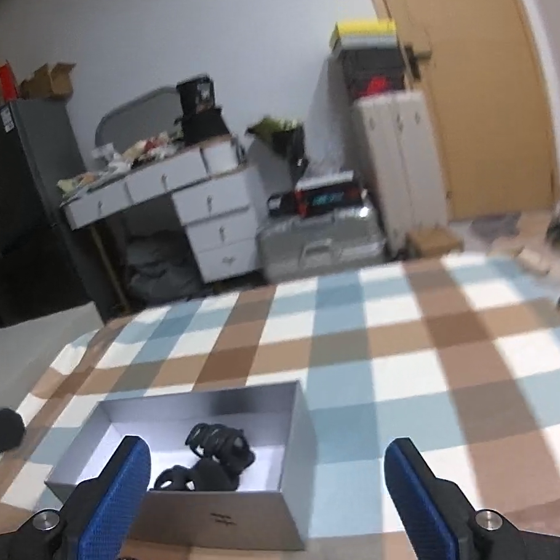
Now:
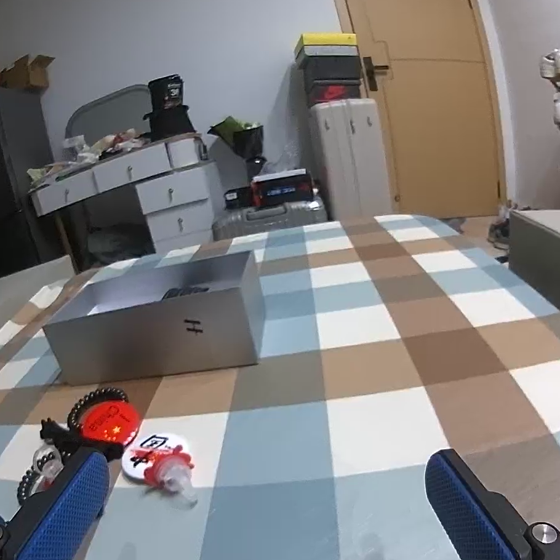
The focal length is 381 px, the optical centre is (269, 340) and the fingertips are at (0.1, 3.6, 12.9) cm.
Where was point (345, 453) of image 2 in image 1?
out of view
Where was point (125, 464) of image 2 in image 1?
out of view
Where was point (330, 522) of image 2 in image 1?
out of view
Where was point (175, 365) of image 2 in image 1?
[207, 541]
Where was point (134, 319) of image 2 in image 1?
[151, 498]
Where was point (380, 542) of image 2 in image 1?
out of view
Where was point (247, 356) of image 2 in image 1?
[292, 542]
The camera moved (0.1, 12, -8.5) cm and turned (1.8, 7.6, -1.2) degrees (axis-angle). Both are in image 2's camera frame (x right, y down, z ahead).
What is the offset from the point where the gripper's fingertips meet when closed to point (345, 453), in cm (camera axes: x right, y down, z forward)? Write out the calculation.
Match in image 1: out of view, so can't triangulate
Estimated depth ≈ 19.8 cm
Right of the camera ≈ 4.2 cm
Down from the camera ≈ 6.2 cm
Offset = (right, down, depth) − fingertips = (4.2, 6.2, 19.8) − (0.1, 3.6, 12.9) = (4.1, 2.6, 6.9) cm
Between the fingers? no
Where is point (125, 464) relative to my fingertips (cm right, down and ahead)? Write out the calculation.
Match in image 1: out of view, so can't triangulate
Estimated depth ≈ 21.0 cm
Right of the camera ≈ -8.7 cm
Down from the camera ≈ 7.5 cm
Offset = (right, down, depth) − fingertips = (-8.7, 7.5, 21.0) − (0.1, 3.6, 12.9) = (-8.8, 3.9, 8.1) cm
Between the fingers? no
